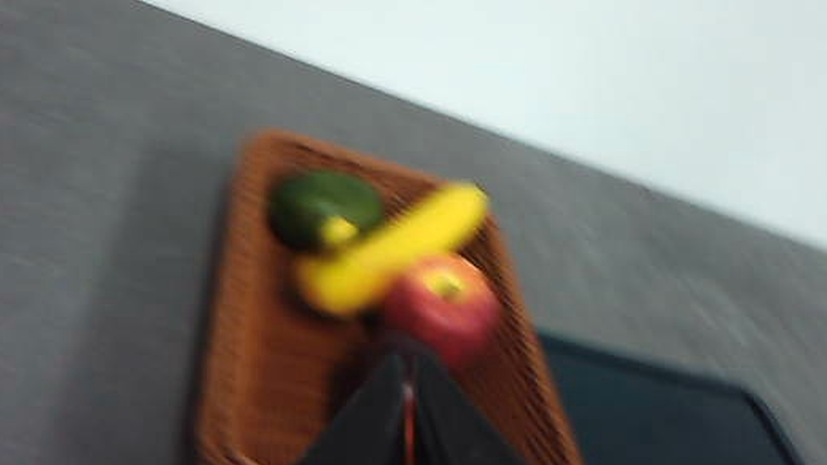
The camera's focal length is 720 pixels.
Is the Euclidean distance from the gripper fingertips to the brown wicker basket at column 282, row 365 greater than 8 inches? (yes/no)
Answer: Yes.
right or left: where does the brown wicker basket at column 282, row 365 have to go to get to the red apple?
Answer: right
